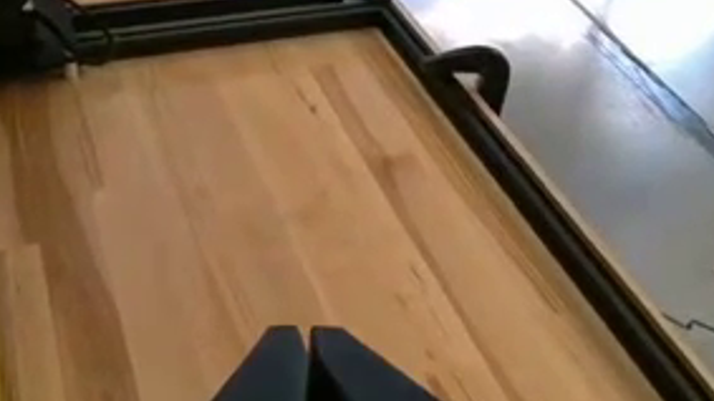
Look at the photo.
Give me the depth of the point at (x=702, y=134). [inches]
89.8in
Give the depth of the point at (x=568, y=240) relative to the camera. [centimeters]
62.8cm
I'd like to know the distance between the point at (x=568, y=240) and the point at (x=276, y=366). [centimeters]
56.3cm
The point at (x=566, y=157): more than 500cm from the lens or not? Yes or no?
No
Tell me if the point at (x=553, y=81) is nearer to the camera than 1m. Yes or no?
No
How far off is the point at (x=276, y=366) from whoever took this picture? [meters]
0.089m
